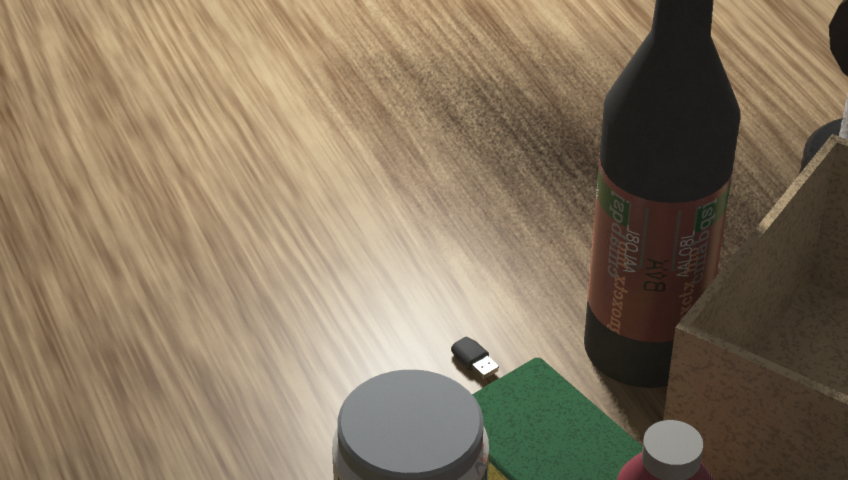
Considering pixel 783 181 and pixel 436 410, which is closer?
pixel 436 410

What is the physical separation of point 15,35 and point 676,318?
59.0 centimetres

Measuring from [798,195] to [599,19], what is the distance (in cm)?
36.8

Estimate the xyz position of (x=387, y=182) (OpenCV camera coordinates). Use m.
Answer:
(-0.025, -0.040, 1.247)

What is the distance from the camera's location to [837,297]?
1158 mm

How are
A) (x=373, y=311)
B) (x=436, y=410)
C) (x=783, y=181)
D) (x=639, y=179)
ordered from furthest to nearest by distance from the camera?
(x=783, y=181)
(x=373, y=311)
(x=639, y=179)
(x=436, y=410)

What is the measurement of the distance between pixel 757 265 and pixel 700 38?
156 millimetres

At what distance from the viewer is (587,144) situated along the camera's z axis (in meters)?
1.28

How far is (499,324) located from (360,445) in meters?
0.25

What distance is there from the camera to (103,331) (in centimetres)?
114.0

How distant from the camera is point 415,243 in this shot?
1.20 m

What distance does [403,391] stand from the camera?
936 millimetres

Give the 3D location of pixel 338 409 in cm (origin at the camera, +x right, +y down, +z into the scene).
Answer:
(-5.2, 10.2, 109.1)

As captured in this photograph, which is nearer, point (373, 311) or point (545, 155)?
point (373, 311)

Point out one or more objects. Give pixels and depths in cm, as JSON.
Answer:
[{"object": "plug", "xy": [474, 357], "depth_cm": 110.8}]

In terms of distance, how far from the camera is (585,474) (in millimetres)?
1007

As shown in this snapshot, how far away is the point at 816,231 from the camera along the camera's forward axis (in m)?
1.13

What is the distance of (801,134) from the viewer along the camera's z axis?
1286 mm
